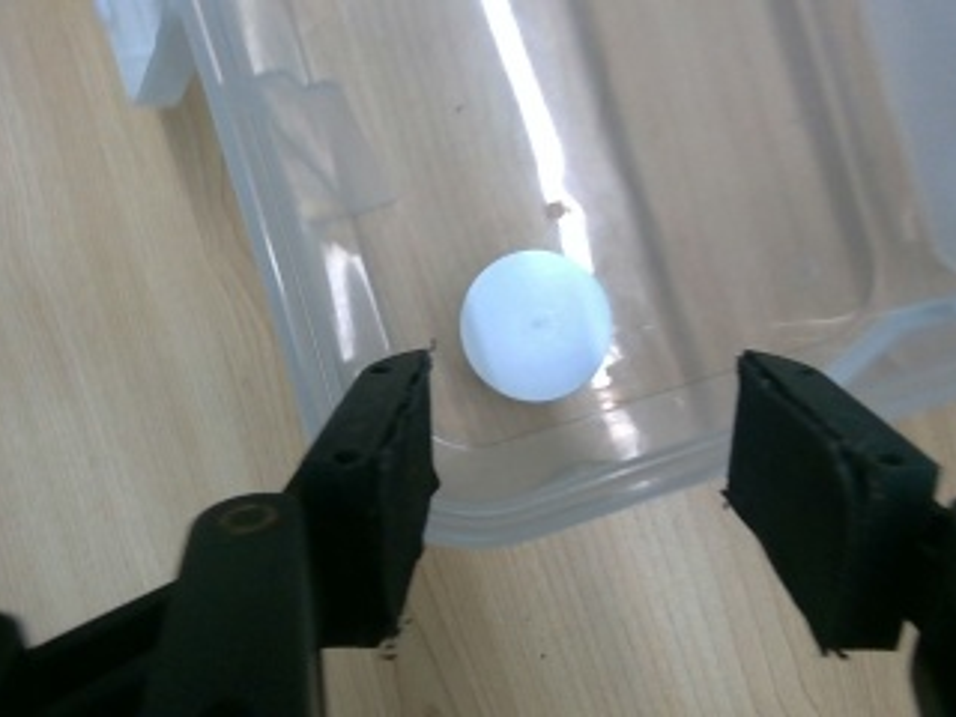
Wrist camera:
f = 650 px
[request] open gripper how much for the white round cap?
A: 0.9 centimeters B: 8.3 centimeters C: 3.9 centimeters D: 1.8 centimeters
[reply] C
